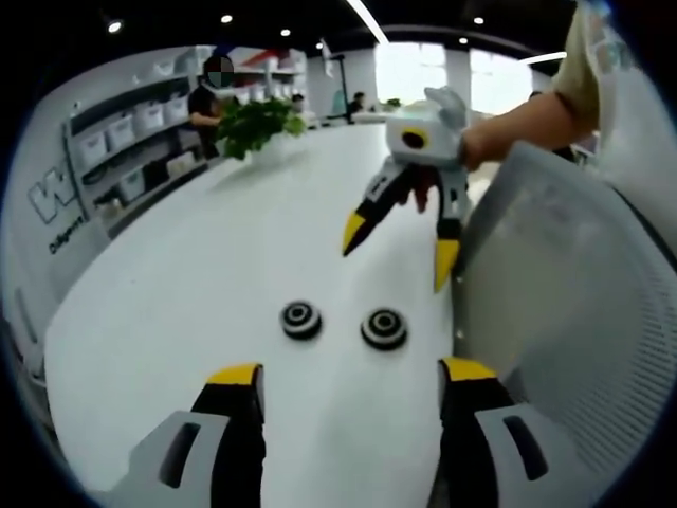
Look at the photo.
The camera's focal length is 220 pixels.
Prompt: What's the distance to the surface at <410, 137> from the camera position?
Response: 182 mm.

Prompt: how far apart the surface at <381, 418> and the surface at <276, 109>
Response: 859 mm.

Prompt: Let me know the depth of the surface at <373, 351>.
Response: 203 mm.

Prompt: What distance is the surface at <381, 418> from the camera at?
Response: 152 mm.

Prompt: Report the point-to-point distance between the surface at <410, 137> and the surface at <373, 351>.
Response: 207 mm.

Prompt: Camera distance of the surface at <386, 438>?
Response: 138 mm.

